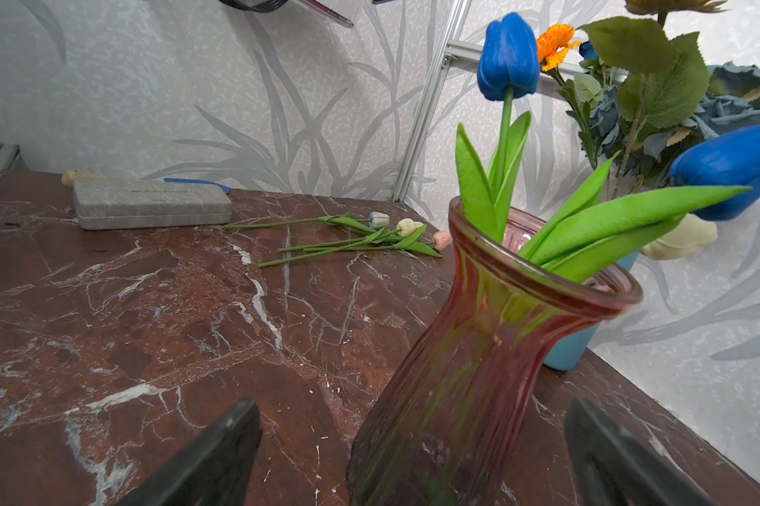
- In the camera's picture, would you move the gripper up or down to point at the vase located at (437, 435)?
- Down.
- Needed: the hand-frame displacement taking the fingertips to the blue tulip located at (745, 156). (Unit: m)
- 0.149 metres right; 0.055 metres up; 0.073 metres forward.
- What's the remaining forward stroke to the vase located at (437, 435), in m?
- ~0.045 metres.
- Is the vase located at (437, 435) located at the right of the gripper, in this picture?
- Yes.
